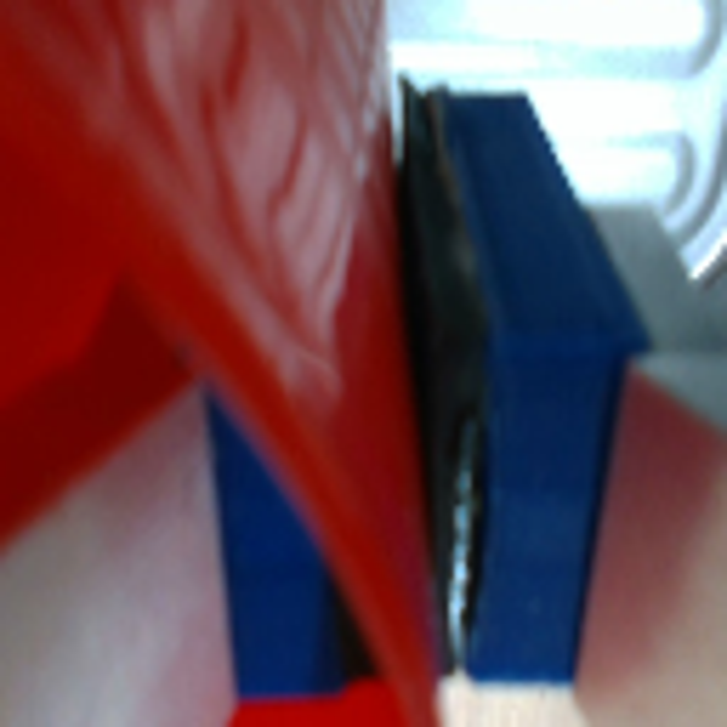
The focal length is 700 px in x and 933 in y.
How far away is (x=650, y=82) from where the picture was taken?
23.4cm

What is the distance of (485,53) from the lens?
0.225 meters

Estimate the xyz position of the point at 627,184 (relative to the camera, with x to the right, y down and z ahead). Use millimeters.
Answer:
(91, -46, 245)

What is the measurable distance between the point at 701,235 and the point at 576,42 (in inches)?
2.95

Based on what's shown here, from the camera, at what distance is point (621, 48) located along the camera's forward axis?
0.751 ft

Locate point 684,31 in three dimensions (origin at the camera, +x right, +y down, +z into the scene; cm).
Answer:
(10.4, -8.0, 23.0)

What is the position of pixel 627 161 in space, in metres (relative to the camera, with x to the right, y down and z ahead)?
(0.090, -0.051, 0.242)

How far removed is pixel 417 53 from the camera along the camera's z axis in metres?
0.223

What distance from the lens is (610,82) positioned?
23.3 cm

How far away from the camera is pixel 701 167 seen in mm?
247

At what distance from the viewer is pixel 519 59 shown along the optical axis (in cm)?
22.7

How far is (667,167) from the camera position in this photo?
0.805ft

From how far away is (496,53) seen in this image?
225 mm

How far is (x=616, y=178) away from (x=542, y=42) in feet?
0.151
